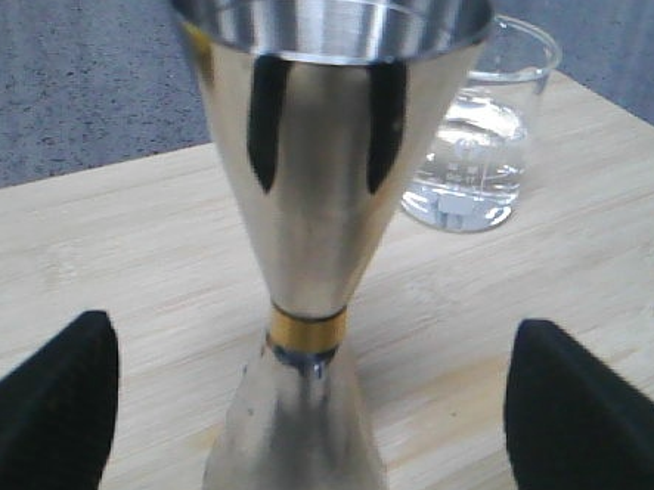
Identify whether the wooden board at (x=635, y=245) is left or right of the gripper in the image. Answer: right
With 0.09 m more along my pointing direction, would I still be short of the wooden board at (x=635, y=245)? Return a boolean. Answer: true
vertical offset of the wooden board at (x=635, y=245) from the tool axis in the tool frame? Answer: down: 0.042 m
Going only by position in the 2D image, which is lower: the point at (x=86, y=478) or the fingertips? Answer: the point at (x=86, y=478)
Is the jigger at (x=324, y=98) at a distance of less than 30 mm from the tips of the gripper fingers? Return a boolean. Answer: false
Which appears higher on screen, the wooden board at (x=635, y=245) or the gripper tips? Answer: the wooden board at (x=635, y=245)
